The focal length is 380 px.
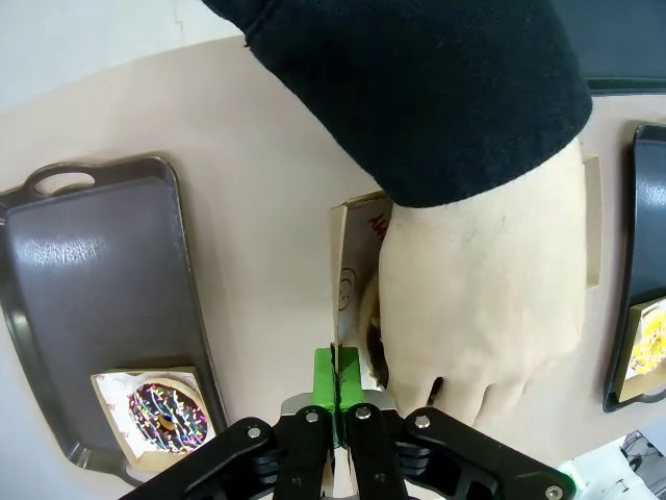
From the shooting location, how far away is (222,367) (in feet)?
1.254

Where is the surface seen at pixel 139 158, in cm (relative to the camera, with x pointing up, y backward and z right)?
(8.7, -30.2, -17.4)

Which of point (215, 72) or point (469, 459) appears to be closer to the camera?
point (469, 459)

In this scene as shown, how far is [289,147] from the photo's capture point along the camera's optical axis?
0.331 metres

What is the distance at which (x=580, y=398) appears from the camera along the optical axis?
415 millimetres

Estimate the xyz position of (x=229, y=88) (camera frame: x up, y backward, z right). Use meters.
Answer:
(0.154, -0.317, -0.095)

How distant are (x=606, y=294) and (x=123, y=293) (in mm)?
560

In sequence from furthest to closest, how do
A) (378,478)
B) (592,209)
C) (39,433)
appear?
(39,433) > (592,209) > (378,478)

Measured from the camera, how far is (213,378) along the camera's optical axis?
378mm

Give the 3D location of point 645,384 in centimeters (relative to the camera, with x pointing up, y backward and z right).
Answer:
(-18.8, -38.4, 45.2)

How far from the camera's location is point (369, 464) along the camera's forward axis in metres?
0.079

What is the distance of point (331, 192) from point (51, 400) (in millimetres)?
463

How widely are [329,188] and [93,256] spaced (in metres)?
0.260

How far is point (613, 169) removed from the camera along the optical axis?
0.341 meters

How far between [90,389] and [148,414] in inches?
4.36

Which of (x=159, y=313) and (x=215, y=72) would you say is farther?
(x=159, y=313)

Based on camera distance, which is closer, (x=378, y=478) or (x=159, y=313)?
(x=378, y=478)

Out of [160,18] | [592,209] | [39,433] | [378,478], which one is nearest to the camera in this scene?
[378,478]

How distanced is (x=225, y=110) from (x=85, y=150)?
16.0cm

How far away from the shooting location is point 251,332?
37.3 centimetres

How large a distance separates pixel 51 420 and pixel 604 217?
2.478 feet

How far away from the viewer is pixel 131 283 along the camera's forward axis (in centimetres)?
35.4

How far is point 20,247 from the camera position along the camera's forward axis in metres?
0.340
